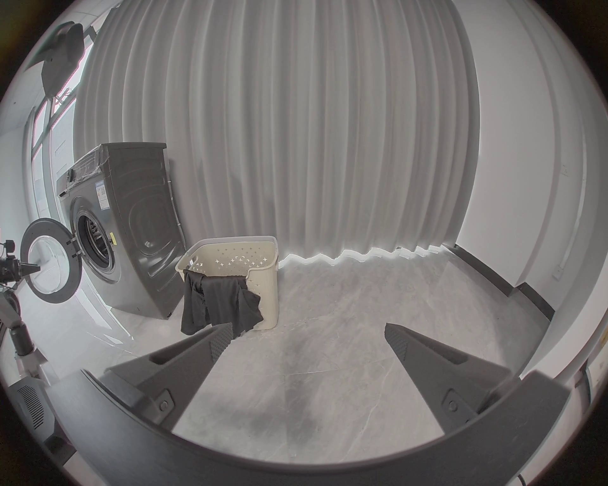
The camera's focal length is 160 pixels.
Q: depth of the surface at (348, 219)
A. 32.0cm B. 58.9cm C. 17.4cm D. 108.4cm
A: D.
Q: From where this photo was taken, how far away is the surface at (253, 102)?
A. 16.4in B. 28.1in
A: B.
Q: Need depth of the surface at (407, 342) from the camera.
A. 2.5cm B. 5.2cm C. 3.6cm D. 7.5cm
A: D.
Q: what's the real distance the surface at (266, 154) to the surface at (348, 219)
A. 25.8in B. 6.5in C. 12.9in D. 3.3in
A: A.
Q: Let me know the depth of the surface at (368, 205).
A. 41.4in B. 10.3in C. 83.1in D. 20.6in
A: A.
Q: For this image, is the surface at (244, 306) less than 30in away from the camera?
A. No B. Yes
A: B.
